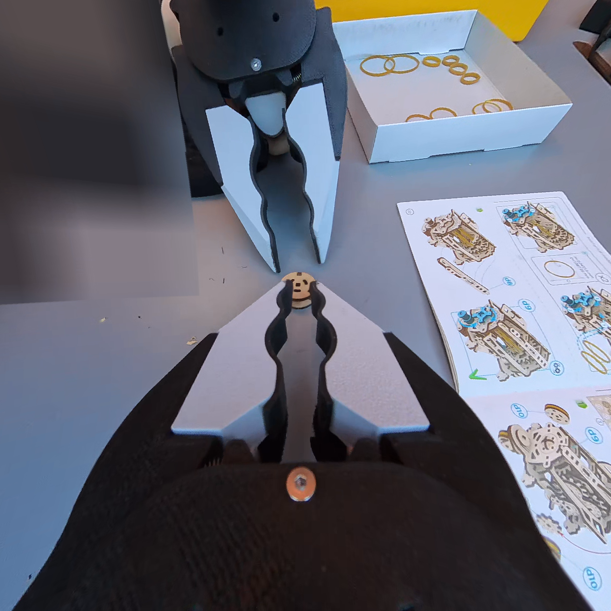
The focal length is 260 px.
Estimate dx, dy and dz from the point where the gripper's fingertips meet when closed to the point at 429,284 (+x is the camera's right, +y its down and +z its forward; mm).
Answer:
(89, -2, 28)

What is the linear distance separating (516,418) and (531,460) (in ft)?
0.065

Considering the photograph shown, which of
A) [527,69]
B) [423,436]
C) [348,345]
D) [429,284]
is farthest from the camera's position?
[527,69]

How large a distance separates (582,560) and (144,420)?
0.197 m

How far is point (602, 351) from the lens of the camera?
0.156m

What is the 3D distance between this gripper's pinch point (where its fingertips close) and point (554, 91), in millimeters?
293

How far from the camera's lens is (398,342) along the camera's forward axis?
9.1 cm

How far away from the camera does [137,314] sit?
176 mm

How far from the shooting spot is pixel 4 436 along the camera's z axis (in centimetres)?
14.5

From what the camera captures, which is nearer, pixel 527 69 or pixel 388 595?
pixel 388 595

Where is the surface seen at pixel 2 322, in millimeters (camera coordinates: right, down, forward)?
(-206, 12, 175)

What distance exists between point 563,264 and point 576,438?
119 millimetres

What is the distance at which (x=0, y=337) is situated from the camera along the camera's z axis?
17.0 cm

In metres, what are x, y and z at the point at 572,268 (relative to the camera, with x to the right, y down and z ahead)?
(0.192, -0.027, 0.184)

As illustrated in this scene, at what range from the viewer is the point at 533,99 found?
0.803 feet

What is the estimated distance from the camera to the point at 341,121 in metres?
0.150

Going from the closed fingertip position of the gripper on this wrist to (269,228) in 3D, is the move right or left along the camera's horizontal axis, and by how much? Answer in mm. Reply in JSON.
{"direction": "left", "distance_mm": 22}

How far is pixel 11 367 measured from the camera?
162 millimetres

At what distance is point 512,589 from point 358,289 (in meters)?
0.154

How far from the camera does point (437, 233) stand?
0.662ft

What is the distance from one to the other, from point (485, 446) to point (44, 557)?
199 mm

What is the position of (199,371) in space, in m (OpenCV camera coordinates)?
(-0.033, 0.020, 0.080)

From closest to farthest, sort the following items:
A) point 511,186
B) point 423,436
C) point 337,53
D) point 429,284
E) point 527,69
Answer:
point 423,436 < point 337,53 < point 429,284 < point 511,186 < point 527,69

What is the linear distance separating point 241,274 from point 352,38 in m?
0.318

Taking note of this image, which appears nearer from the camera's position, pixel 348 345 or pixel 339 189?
pixel 348 345

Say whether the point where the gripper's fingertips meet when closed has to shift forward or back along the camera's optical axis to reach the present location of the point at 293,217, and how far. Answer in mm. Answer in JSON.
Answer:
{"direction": "forward", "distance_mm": 58}
